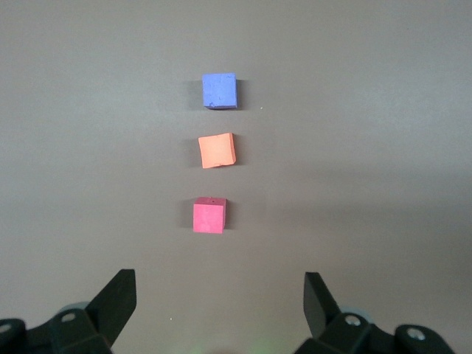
i need the depth for the orange block
Options: 0.549 m | 1.058 m | 2.039 m | 3.930 m
0.549 m
My hand camera: how far up or down to the orange block from my aim?
Options: up by 0.090 m | down by 0.090 m
up by 0.090 m
is the gripper right of the orange block
Options: Yes | No
Yes
